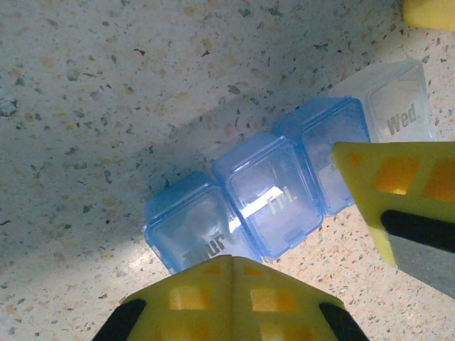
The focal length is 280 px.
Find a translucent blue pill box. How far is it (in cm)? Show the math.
Pixel: (193, 226)
Endpoints: (159, 257), (234, 212)
Size in pixels = √((234 − 159)² + (257 − 212)²) = 87 px
True size ≈ 2.9 cm
Distance from the camera = focal length × true size / size in pixels = 280 × 2.9 / 87 = 9.3 cm
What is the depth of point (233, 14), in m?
0.095
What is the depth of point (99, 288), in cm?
10.6
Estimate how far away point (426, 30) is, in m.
0.125
